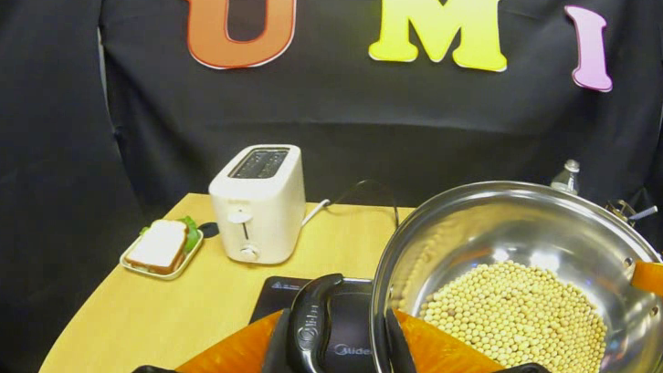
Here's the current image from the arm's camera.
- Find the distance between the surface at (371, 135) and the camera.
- 67.0 centimeters
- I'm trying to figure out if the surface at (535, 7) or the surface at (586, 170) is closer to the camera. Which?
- the surface at (535, 7)
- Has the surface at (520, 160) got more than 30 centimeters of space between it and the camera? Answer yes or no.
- yes
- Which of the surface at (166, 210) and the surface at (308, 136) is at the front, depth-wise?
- the surface at (308, 136)
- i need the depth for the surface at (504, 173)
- 67.9 centimeters
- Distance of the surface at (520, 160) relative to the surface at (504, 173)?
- 6.1 centimeters
